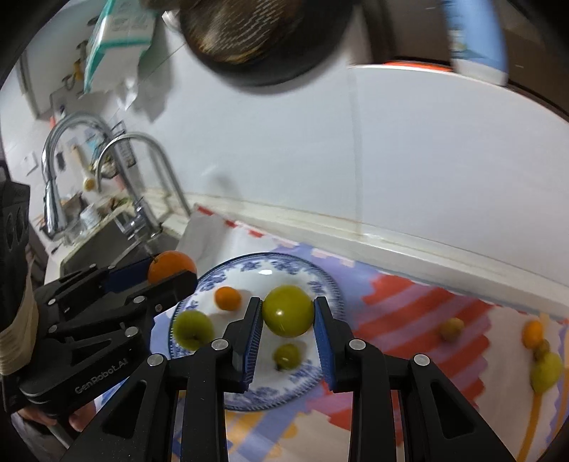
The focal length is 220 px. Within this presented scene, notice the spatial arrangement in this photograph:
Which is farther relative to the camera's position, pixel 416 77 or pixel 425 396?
pixel 416 77

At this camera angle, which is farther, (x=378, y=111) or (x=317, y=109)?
(x=317, y=109)

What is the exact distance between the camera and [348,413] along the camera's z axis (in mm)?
153

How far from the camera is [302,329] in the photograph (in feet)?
0.360

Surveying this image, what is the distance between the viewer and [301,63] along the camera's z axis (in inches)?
6.19

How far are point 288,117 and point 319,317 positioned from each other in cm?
21.9

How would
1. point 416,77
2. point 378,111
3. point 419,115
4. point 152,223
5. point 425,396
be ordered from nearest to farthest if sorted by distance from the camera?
point 425,396, point 416,77, point 419,115, point 378,111, point 152,223

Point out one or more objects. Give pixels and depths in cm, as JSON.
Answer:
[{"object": "blue-patterned plate", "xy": [322, 281], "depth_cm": 26.9}, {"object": "green fruit", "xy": [288, 311], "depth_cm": 10.8}, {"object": "patterned cloth", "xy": [409, 313], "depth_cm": 21.9}]

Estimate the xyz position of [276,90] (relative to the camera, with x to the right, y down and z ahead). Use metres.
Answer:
(-0.013, -0.175, 0.204)

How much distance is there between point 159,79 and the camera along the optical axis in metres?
0.270

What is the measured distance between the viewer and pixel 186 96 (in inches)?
10.77

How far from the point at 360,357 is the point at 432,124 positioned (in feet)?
0.645

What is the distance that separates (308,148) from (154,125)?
384mm

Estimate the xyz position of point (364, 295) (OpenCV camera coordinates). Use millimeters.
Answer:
(94, 62, 253)

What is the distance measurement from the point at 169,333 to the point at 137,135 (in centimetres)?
26.1

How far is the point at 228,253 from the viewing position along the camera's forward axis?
0.338 m

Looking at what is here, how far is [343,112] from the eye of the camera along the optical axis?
187mm

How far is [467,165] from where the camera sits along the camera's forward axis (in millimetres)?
144
